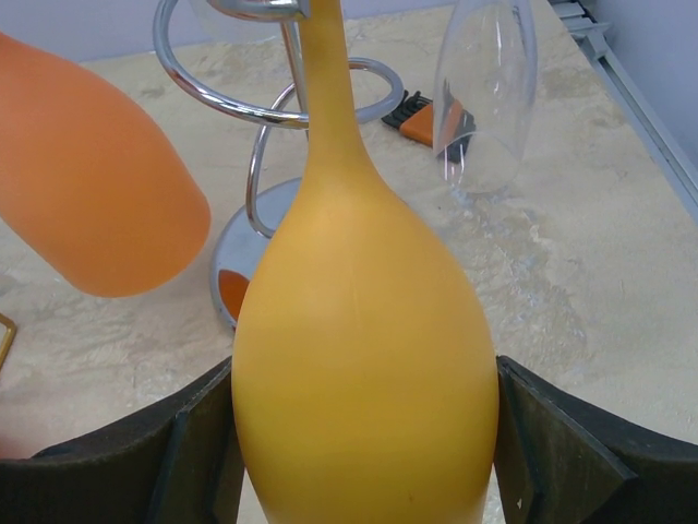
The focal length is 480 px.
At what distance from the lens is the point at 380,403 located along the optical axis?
0.09 metres

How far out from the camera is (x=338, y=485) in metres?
0.09

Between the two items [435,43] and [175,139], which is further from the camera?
[435,43]

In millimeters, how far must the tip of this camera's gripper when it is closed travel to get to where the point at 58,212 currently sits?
142

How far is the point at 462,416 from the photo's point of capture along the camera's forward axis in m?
0.10

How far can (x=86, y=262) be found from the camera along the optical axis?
21.8cm

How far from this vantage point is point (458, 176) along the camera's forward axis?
344mm

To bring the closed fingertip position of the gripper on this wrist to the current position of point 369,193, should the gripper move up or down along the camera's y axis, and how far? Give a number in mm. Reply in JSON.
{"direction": "up", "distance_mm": 42}

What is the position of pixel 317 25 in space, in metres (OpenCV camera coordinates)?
(-0.005, -0.042, 0.086)

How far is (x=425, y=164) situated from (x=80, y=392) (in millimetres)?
284

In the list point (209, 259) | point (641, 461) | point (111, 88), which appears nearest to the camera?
point (641, 461)

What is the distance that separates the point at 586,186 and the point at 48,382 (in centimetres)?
38.9

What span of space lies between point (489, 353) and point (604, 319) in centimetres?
21.8

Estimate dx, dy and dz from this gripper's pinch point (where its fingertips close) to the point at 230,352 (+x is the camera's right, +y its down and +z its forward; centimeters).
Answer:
(-8.1, 2.8, 15.4)

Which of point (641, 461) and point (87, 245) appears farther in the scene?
point (87, 245)

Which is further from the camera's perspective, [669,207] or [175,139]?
[175,139]

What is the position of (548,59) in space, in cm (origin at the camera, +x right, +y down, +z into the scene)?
(18.3, -18.6, 42.4)

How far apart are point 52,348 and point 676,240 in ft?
1.39

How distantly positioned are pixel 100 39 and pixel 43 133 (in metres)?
0.37

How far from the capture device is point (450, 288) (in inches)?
3.92

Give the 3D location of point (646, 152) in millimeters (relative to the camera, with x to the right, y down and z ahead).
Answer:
(230, -85, 351)

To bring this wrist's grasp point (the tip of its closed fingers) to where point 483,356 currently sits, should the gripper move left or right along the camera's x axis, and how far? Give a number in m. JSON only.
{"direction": "right", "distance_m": 0.023}

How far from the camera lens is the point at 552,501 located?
0.292ft

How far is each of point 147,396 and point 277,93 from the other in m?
0.28

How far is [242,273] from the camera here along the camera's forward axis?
12.46 inches

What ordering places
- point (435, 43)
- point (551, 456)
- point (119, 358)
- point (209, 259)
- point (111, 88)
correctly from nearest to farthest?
point (551, 456)
point (111, 88)
point (119, 358)
point (209, 259)
point (435, 43)

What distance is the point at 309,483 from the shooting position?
0.10m
